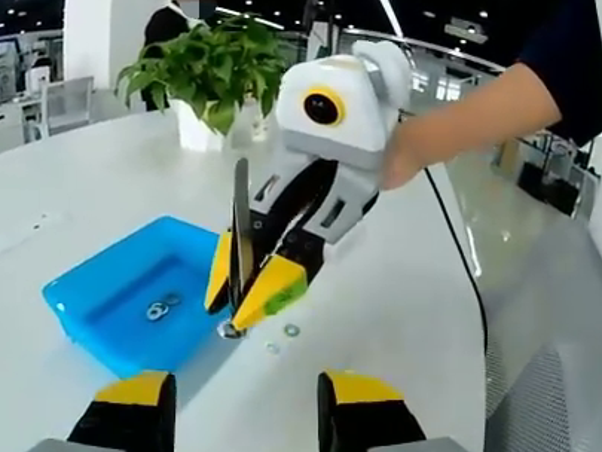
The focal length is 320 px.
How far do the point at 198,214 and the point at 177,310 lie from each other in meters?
0.197

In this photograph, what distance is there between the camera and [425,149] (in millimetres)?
251

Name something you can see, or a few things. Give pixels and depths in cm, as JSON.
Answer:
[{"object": "container", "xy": [97, 305], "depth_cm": 24.2}, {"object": "potted plant", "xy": [216, 76], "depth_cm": 57.0}]

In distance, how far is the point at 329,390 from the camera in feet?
0.309

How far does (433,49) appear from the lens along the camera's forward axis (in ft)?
15.797

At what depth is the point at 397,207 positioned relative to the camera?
579mm

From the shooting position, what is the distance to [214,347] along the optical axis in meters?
0.244

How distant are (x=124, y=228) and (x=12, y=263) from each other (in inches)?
6.49

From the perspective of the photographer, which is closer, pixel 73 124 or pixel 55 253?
pixel 55 253

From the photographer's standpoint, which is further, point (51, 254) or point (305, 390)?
point (51, 254)

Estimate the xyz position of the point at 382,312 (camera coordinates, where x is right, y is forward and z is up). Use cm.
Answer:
(8.9, 31.8, -9.1)

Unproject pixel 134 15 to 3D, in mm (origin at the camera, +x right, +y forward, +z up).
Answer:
(-1541, 2284, 2149)

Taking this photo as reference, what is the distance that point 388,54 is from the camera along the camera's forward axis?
172 mm

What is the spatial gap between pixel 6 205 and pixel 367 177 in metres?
0.570

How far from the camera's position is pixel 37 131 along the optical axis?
175.1cm

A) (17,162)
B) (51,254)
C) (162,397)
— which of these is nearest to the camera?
(162,397)

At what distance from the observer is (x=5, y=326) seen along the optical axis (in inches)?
7.34

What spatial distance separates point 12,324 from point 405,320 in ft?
1.319
